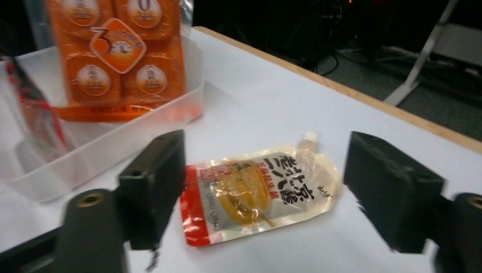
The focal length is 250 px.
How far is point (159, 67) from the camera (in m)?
0.309
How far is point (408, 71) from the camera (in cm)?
162.6
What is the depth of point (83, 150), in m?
0.234
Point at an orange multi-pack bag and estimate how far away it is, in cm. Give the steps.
Location: (117, 35)
Opposite edges: (61, 60), (182, 60)
Size in the image = 182 - 61 = 121 px
Physical size ≈ 14.0 cm
Distance = focal length * physical size / size in the image = 250 * 14.0 / 121 = 28.9 cm
